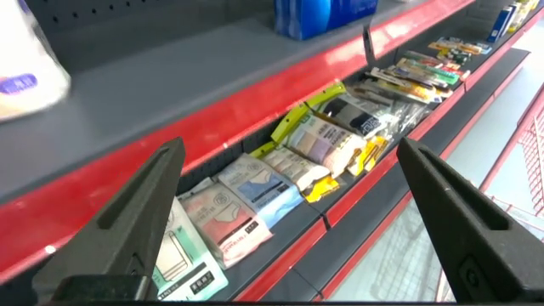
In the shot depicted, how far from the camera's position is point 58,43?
0.371 metres

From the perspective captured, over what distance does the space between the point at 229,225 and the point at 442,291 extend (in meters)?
0.929

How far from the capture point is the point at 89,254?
0.073 m

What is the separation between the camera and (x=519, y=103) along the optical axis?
1.927m

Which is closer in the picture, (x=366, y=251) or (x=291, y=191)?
(x=291, y=191)

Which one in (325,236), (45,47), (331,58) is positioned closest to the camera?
(45,47)

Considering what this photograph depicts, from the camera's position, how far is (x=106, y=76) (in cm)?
29.2

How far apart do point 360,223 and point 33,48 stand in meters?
1.082

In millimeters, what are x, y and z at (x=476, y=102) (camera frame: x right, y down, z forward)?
(1237, -336, 1683)

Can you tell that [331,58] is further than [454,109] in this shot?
No

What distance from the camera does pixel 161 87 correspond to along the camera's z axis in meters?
0.265

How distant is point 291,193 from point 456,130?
129.1 cm

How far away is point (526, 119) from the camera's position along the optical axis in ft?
2.698

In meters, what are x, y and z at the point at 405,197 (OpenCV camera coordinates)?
(0.565, 0.167, 1.183)

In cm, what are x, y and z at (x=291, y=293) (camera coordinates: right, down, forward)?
(6.6, 45.2, 93.5)

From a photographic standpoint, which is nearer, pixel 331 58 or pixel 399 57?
pixel 331 58

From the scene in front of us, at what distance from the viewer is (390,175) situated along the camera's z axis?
1255 millimetres

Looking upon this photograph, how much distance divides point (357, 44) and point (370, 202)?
918mm

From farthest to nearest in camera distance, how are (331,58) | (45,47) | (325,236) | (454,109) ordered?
(454,109) > (325,236) > (331,58) > (45,47)

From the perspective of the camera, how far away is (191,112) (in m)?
0.238

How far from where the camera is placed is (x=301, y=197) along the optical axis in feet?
2.239

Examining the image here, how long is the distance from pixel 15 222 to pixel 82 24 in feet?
1.172

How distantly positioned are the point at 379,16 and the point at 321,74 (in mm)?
146
